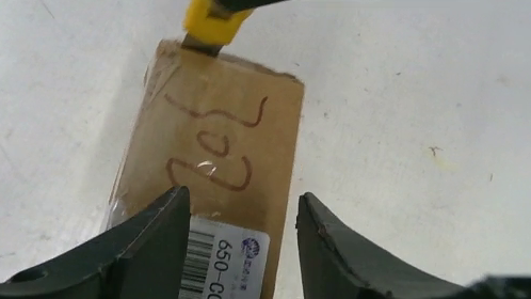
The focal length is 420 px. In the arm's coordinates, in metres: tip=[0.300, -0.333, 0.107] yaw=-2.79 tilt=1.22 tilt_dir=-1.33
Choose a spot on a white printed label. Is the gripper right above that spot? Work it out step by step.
White printed label: pixel (219, 297)
Going straight down, the gripper lands at: (232, 208)
Error right in the picture: about -0.004 m
Error up in the picture: about -0.033 m
Picture right, in the arm's axes = (cos(yaw), sin(yaw)) = (cos(-2.79), sin(-2.79)) = (-0.939, -0.344)
Picture up, in the arm's axes = (-sin(yaw), cos(yaw)) = (0.344, -0.939)
Move = error right * picture right + error up * picture up = -0.004 * (-0.939, -0.344) + (-0.033) * (0.344, -0.939) = (-0.008, 0.032) m
Goal = tip + move = (0.300, -0.333) + (-0.008, 0.032) = (0.292, -0.301) m
Distance to move = sqrt((-0.008)^2 + 0.032^2) = 0.033 m
Lined up (within 0.02 m)? 0.033 >= 0.02, so no
